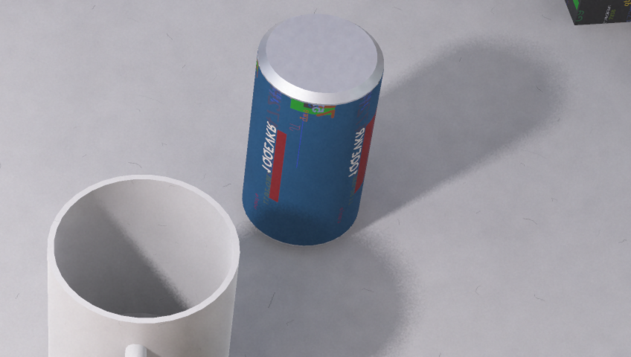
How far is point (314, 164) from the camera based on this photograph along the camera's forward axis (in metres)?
0.986

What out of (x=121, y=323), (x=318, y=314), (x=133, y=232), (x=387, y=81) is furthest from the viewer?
(x=387, y=81)

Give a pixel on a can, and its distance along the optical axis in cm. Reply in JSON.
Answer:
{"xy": [310, 128], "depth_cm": 96.5}

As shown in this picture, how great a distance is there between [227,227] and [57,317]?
91mm

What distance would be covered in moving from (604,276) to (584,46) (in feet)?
0.602

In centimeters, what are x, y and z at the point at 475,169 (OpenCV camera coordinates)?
(9.3, -0.5, 109.4)

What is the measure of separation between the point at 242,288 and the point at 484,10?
276 mm

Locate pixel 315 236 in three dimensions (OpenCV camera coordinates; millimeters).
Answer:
(0, 32, 1031)

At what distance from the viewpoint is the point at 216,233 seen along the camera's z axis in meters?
0.919

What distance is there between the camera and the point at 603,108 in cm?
113.7

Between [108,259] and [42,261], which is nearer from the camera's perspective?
[108,259]

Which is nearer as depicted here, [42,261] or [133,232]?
[133,232]

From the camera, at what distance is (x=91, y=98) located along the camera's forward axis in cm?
110.0

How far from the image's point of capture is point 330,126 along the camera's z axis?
0.965 meters

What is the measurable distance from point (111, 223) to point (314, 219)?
0.132 meters

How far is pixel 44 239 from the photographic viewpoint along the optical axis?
102.7 cm

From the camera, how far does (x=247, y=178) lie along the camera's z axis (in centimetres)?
103.0

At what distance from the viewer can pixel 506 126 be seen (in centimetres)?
111.9
